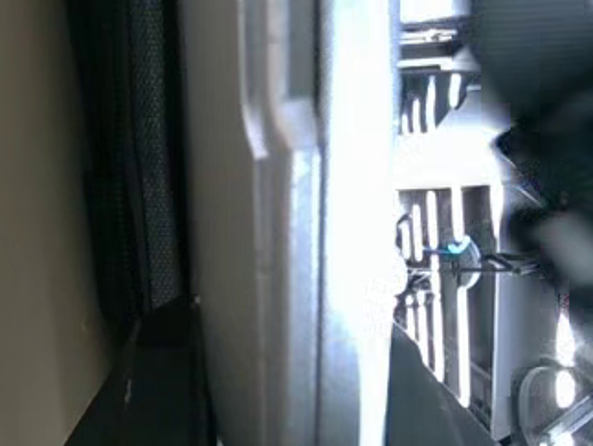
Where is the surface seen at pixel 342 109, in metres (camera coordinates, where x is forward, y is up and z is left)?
(0.058, 0.009, -0.003)

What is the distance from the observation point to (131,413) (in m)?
0.067

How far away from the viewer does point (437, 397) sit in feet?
0.237

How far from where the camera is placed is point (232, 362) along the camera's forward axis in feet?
0.211

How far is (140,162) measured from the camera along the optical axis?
94 mm

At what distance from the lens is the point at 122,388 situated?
0.070 metres

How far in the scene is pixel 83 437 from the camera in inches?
2.57

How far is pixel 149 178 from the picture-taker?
0.094 meters

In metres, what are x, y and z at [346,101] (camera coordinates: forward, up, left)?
(0.058, 0.009, -0.004)

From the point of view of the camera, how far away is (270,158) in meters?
0.058

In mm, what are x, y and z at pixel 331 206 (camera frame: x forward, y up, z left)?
(58, 1, -3)

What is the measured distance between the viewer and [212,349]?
6.9 centimetres
